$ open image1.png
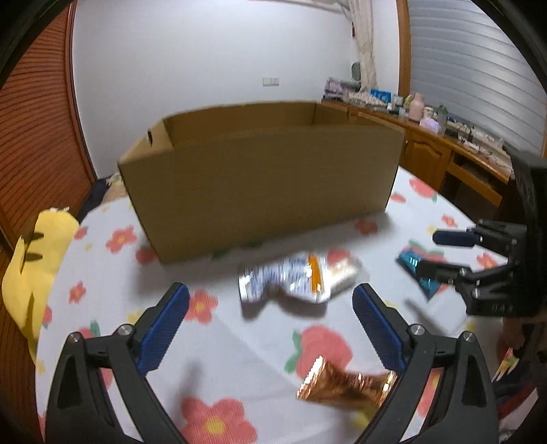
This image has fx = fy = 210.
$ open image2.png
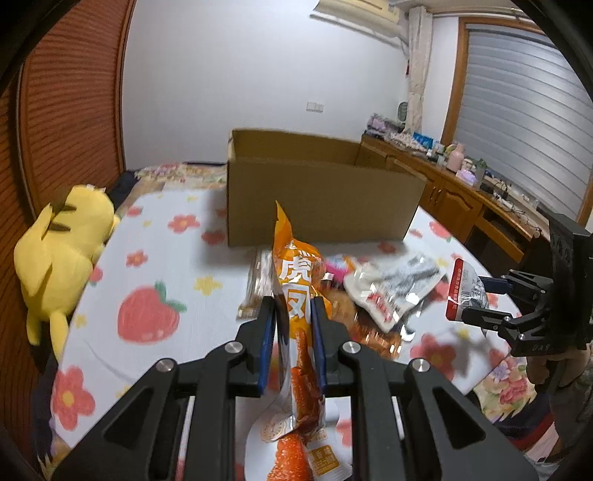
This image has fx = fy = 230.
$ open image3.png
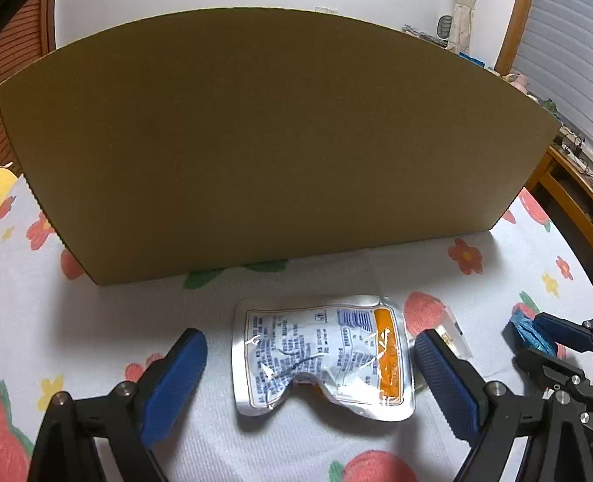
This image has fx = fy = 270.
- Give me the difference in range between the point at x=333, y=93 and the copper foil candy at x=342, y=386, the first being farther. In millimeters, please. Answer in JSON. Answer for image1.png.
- {"answer_mm": 1661}
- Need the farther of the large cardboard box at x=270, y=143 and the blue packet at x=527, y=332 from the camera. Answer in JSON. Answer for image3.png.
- {"answer": "blue packet"}
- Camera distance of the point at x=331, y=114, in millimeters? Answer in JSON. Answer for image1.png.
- {"answer_mm": 329}
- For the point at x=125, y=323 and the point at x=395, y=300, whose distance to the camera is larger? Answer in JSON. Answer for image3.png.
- {"answer": "point at x=395, y=300"}
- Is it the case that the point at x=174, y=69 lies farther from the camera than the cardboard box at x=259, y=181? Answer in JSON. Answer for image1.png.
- {"answer": true}
